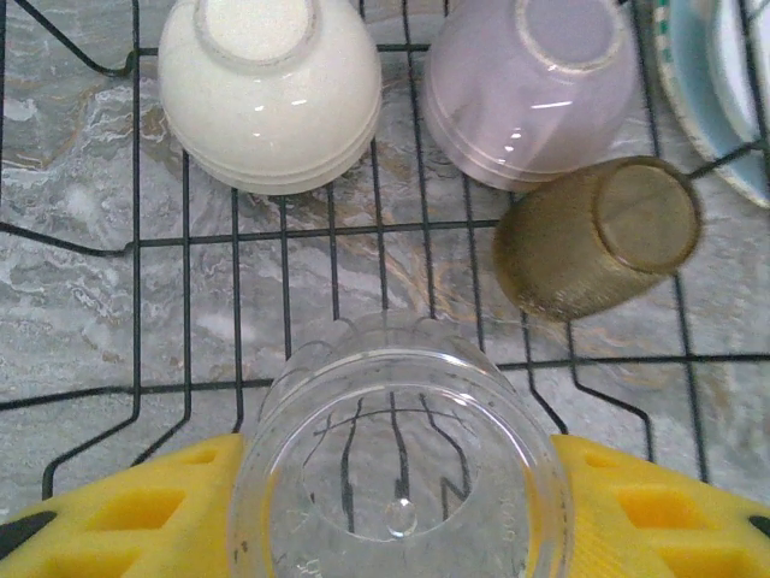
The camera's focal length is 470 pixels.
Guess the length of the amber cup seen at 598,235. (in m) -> About 0.095 meters.
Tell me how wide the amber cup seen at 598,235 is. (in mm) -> About 61 millimeters.
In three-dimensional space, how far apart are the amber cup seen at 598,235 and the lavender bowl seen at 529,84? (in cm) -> About 7.8 centimeters.
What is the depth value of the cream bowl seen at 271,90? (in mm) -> About 201 millimeters.
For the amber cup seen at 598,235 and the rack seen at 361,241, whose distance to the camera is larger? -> The rack.
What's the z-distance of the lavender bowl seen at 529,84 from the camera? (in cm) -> About 21.1 centimeters.
